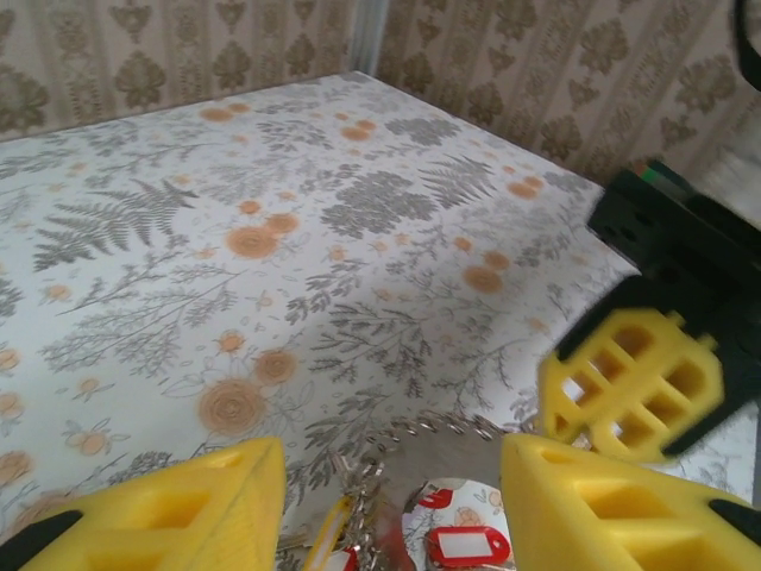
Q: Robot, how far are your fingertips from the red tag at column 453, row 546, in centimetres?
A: I estimate 20.1 centimetres.
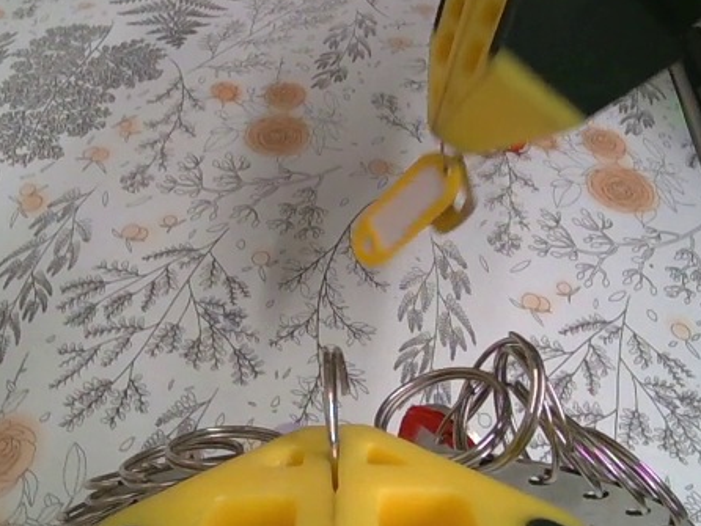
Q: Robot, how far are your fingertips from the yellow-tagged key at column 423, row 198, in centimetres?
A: I estimate 12.2 centimetres.
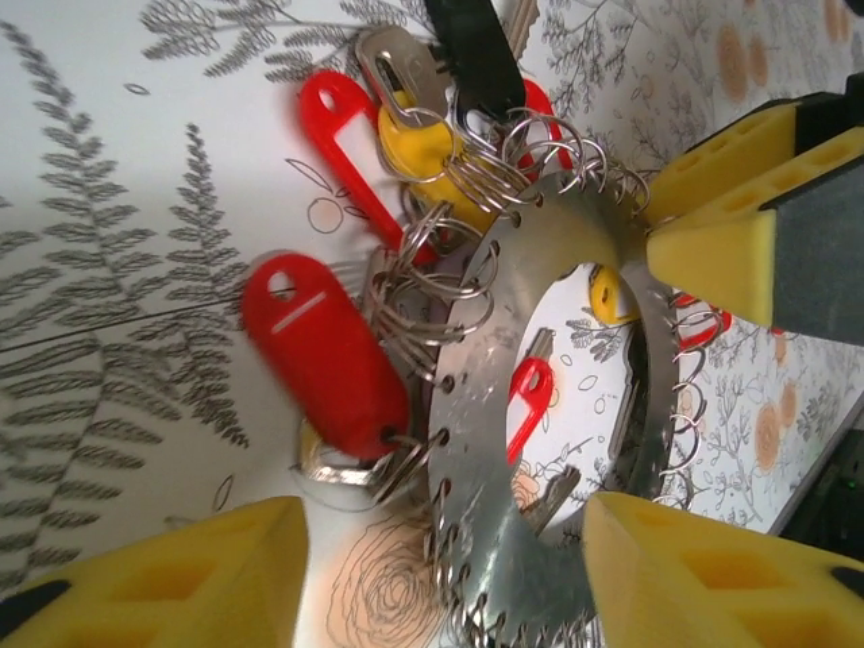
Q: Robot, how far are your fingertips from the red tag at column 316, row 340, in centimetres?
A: I estimate 4.3 centimetres.
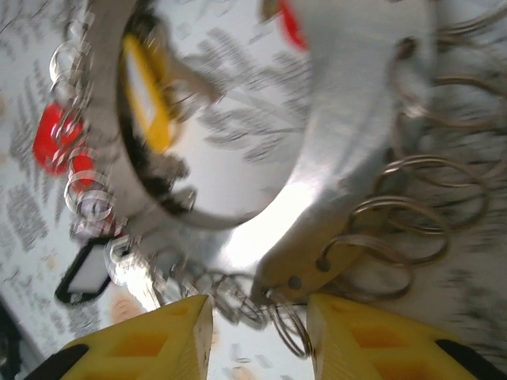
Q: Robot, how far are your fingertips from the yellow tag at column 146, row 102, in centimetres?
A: I estimate 8.6 centimetres.
